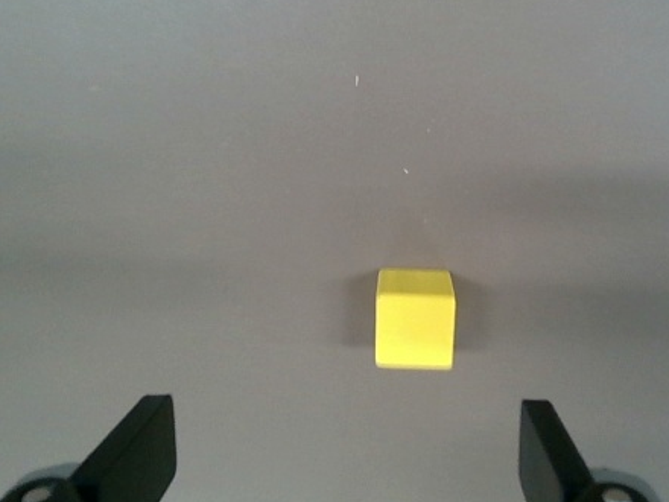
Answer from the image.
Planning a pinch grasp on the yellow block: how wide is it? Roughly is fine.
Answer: 49 millimeters
